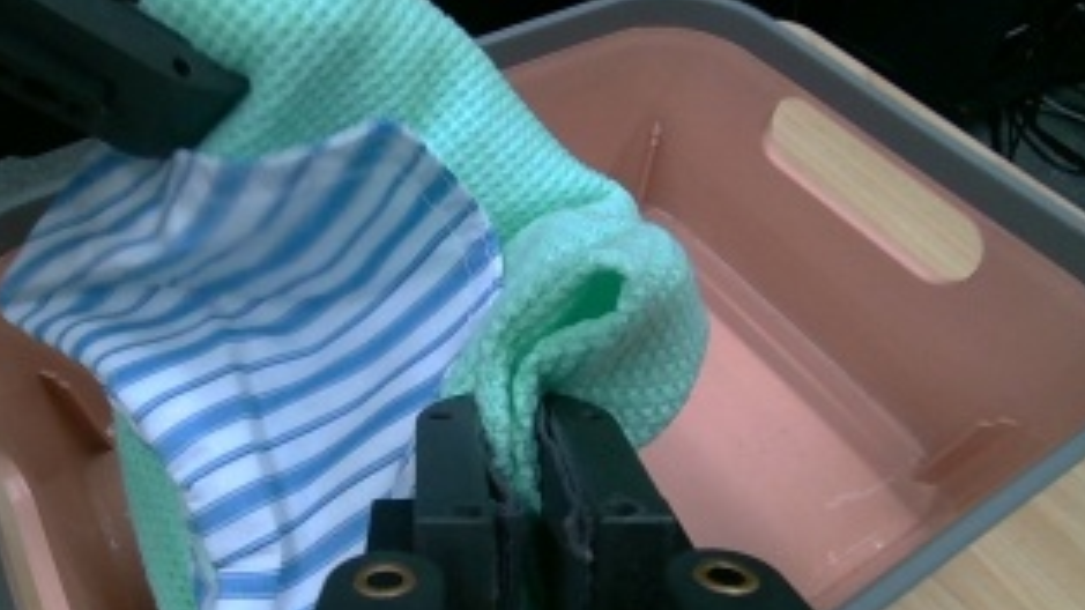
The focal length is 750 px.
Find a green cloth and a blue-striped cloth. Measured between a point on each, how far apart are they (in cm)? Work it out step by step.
Green cloth: at (348, 57), depth ≈ 12.0 cm
Blue-striped cloth: at (265, 289), depth ≈ 12.9 cm
Offset in the image plane ≈ 3.9 cm
Depth offset = 12.9 − 12.0 = 0.9 cm
Distance = √(offset in the image plane² + depth offset²) = √(3.9² + 0.9²) = 4.0 cm
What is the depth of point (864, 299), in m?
0.248
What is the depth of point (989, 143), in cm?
138.5
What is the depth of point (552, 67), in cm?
25.4
